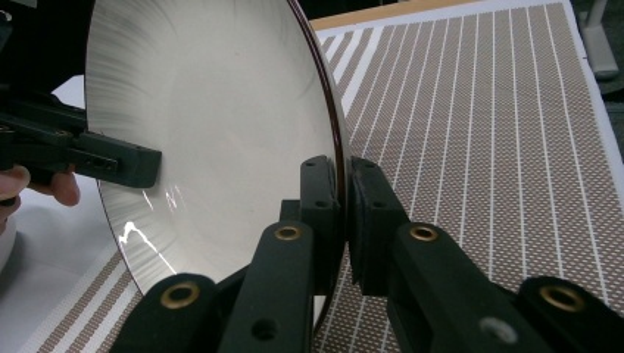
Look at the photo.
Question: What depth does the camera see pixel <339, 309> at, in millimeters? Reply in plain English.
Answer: Measured from the camera, pixel <339, 309> is 144 mm away.

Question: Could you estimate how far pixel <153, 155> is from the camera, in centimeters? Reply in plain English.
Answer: In this image, the depth of pixel <153, 155> is roughly 18.2 cm.

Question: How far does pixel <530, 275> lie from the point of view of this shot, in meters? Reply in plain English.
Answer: Pixel <530, 275> appears at a camera distance of 0.131 m.

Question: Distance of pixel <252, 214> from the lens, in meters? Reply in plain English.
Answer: The depth of pixel <252, 214> is 0.156 m.

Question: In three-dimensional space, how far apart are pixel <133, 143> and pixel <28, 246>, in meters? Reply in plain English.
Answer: The 3D distance between pixel <133, 143> and pixel <28, 246> comes to 0.183 m.

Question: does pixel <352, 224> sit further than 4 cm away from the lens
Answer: yes

